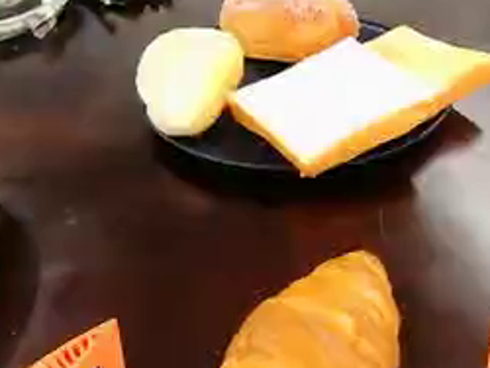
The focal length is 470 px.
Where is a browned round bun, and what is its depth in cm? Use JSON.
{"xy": [287, 18], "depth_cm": 36.9}
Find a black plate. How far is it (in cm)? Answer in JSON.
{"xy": [230, 145], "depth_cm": 32.7}
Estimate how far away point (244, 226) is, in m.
0.285
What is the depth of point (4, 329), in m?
0.235
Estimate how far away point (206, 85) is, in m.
0.325
